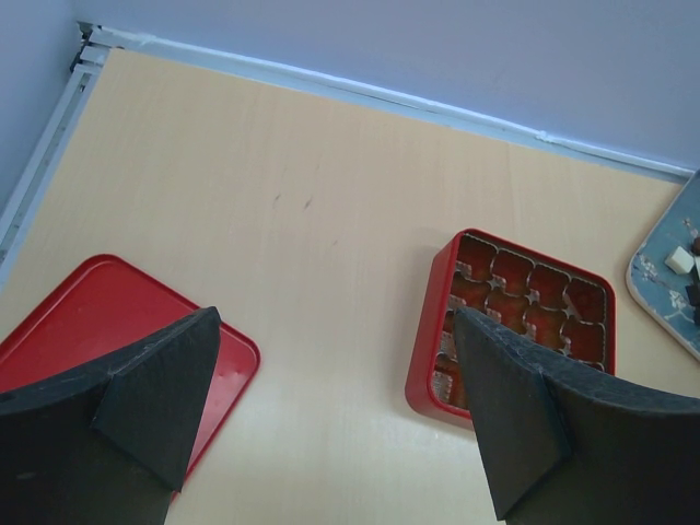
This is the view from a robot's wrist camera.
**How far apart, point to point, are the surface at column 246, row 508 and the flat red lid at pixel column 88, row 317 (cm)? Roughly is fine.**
22 cm.

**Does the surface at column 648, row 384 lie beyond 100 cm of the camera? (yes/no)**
No.

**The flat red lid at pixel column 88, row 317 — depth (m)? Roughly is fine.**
0.38 m.

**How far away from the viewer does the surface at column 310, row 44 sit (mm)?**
517 mm.

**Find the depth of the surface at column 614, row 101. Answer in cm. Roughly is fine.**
55 cm.

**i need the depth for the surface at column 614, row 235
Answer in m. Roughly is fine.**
0.56 m.

